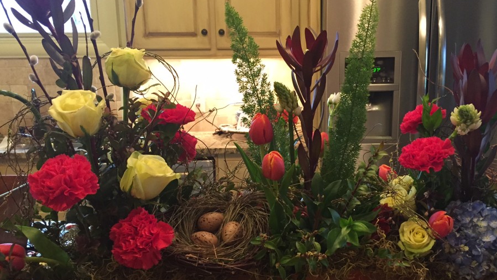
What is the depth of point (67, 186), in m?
0.538
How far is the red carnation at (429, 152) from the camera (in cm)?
66.5
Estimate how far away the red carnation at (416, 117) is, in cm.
67.0
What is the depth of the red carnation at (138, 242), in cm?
58.5
